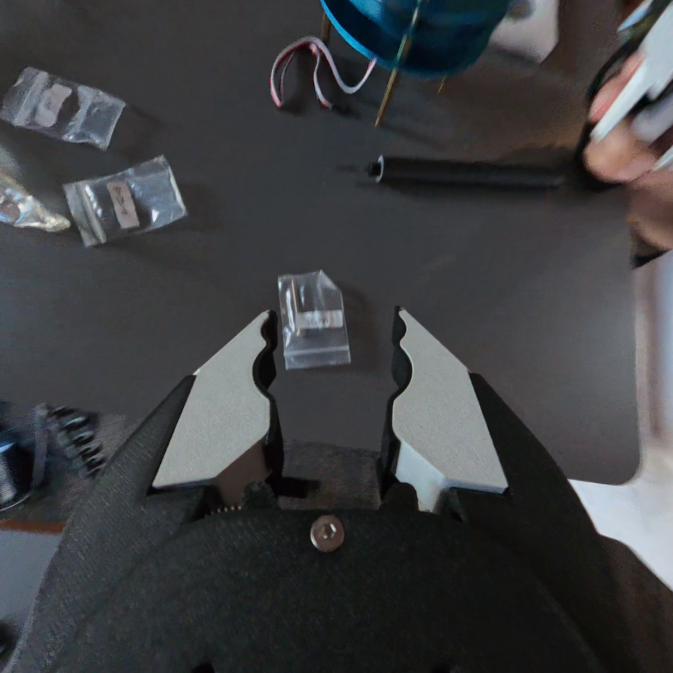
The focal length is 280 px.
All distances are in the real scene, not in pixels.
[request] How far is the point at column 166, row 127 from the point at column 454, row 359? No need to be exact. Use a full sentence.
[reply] The point at column 454, row 359 lies at a distance from the point at column 166, row 127 of about 9 in.
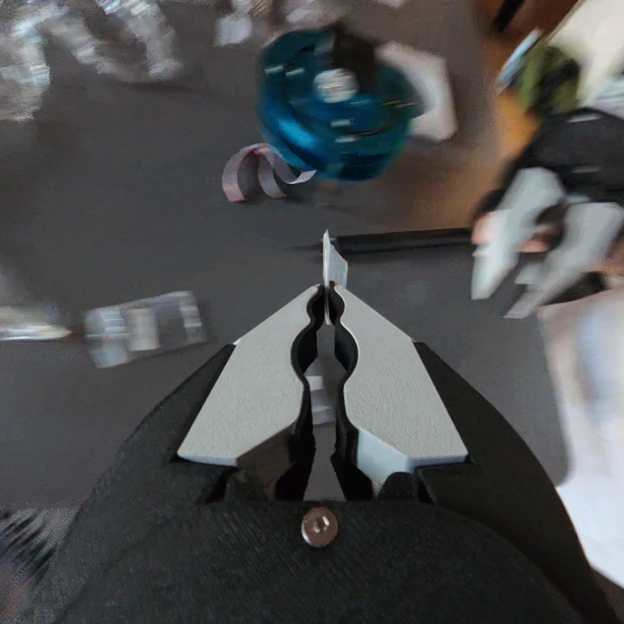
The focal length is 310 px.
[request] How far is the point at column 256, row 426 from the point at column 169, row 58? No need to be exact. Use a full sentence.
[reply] The point at column 169, row 58 lies at a distance from the point at column 256, row 426 of about 14 in.
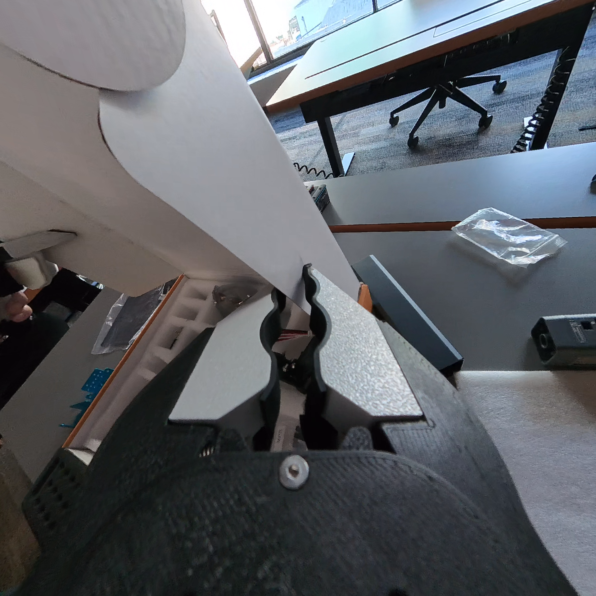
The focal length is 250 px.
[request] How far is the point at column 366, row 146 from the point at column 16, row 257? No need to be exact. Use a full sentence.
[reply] The point at column 16, row 257 lies at a distance from the point at column 366, row 146 of about 83 in.
